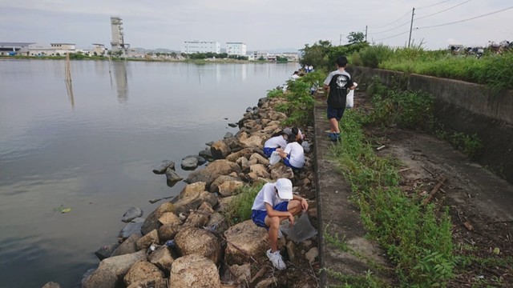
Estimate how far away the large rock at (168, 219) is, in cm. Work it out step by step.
Opposite edges: (158, 219), (180, 219)
True size: about 35.7 cm
Size in the image = 180 - 158 = 22 px
Focal length: about 330 px
Depth = focal length * true size / size in the image = 330 * 35.7 / 22 = 535.5 cm
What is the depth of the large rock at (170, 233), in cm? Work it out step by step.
Opposite edges: (158, 230), (179, 230)
True size: about 32.7 cm
Size in the image = 179 - 158 = 21 px
Depth = focal length * true size / size in the image = 330 * 32.7 / 21 = 513.9 cm
